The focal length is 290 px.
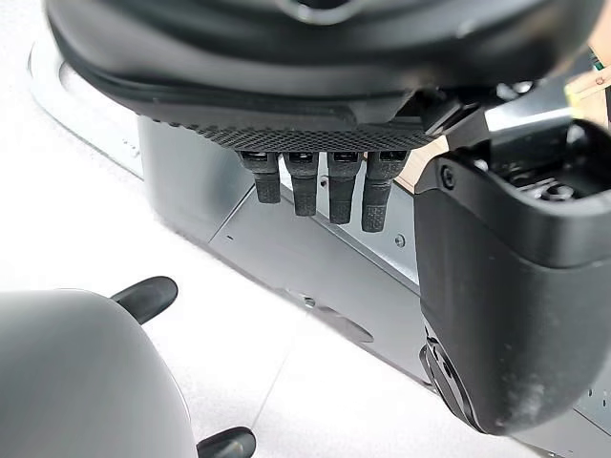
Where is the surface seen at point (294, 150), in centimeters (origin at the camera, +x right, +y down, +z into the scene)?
(-0.8, -2.7, 8.7)

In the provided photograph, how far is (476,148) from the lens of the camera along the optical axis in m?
0.065

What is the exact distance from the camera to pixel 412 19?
0.146 feet

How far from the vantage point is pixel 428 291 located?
0.329 ft

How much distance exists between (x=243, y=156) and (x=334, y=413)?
67.3 centimetres

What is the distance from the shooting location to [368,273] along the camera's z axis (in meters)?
0.316

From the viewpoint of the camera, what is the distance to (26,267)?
0.459m

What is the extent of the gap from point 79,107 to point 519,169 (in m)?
0.645

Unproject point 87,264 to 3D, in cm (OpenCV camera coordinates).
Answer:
(-39.7, 4.2, 49.4)

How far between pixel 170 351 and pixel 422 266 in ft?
1.836

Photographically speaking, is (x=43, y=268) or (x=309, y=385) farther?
(x=309, y=385)

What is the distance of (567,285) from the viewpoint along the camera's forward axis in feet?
0.199

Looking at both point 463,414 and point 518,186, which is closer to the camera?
point 518,186

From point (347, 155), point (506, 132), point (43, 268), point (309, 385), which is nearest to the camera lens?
point (506, 132)

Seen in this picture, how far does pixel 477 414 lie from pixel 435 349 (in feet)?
0.075

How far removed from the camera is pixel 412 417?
28.76 inches

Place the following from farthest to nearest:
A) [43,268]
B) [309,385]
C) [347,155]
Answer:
[309,385] → [43,268] → [347,155]

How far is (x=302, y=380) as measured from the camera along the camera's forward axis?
2.047 feet

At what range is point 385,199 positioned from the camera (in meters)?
0.139

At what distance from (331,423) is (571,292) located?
69.6 centimetres

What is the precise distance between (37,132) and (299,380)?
0.668 metres

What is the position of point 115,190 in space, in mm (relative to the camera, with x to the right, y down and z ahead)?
(-374, -91, 529)

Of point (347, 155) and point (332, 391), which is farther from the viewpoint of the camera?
point (332, 391)
